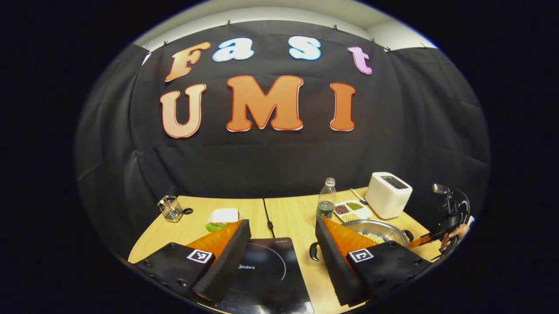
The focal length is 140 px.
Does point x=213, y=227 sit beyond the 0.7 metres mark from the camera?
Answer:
Nope
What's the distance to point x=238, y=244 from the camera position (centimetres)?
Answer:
Close to 9.8 centimetres.
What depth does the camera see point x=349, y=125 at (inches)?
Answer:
Estimated at 24.3 inches.
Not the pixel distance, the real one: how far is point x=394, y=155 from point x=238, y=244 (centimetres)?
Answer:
About 100.3 centimetres, straight-line.
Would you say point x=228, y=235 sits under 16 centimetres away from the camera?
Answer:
Yep
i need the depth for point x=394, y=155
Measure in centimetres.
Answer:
The depth is 69.0 centimetres.
